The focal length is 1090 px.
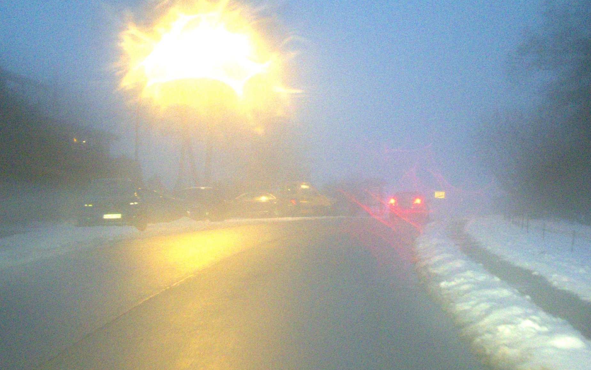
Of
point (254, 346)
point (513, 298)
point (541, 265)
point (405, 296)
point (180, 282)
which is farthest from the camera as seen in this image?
point (541, 265)

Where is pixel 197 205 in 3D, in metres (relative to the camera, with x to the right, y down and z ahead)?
(-3.47, 0.71, 38.79)

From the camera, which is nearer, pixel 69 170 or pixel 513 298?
pixel 513 298

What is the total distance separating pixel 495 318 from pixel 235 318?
268 centimetres

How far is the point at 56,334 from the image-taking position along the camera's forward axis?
10.2m

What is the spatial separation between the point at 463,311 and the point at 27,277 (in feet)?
23.0

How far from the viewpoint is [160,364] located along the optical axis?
8.78 meters

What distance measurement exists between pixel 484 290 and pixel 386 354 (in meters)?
3.86

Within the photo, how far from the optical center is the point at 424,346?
9716 mm

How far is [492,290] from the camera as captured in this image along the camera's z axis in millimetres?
13096

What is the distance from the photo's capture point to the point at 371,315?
11.9m

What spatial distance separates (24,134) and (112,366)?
104 ft

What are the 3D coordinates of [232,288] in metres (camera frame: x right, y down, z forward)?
(-0.83, 1.36, 14.49)

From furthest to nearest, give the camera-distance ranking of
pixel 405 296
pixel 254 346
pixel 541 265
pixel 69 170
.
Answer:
pixel 69 170, pixel 541 265, pixel 405 296, pixel 254 346

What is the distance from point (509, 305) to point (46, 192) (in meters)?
28.1

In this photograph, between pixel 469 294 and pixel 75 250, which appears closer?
pixel 469 294

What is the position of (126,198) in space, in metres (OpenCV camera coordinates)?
(-4.87, 0.37, 31.60)

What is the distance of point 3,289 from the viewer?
1431 cm

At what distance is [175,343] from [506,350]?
115 inches

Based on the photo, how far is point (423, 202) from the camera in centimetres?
5373

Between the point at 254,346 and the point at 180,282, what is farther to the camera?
the point at 180,282

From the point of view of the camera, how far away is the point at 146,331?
34.6ft

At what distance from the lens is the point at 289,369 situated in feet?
28.1
